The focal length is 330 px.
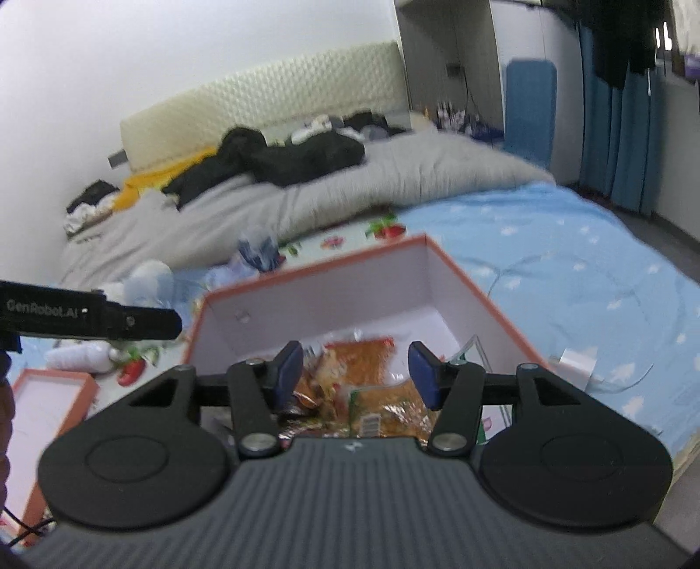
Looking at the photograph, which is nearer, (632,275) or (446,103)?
(632,275)

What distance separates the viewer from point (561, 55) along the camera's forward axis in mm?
1369

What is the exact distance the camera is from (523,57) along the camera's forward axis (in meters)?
1.360

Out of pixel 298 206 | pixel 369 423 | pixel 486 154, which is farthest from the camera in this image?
pixel 486 154

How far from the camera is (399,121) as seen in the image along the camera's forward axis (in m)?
1.530

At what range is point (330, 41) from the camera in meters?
1.621

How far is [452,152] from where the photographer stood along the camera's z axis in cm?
81.8

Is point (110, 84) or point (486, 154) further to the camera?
point (110, 84)

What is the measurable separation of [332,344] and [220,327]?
0.157m

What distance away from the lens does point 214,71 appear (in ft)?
5.176

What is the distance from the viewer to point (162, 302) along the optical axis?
530mm

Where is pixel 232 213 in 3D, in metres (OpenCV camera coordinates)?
(-0.298, -0.138, 0.736)

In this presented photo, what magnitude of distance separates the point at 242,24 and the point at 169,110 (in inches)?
27.32

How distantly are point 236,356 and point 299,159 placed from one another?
587mm

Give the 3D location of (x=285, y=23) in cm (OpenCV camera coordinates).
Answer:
(-42.7, -149.9, 151.1)

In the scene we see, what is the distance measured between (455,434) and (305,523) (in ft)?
0.116

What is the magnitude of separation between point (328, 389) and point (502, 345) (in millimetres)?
184

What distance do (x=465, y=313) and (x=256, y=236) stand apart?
0.395 meters

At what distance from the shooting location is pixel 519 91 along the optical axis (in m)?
1.347

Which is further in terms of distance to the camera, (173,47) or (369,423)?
(173,47)

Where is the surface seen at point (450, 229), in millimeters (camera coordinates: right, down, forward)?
(194, -85, 643)

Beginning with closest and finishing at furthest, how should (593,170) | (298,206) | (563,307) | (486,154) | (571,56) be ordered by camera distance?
(563,307), (298,206), (486,154), (571,56), (593,170)

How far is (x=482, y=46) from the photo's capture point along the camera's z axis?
142.8 cm
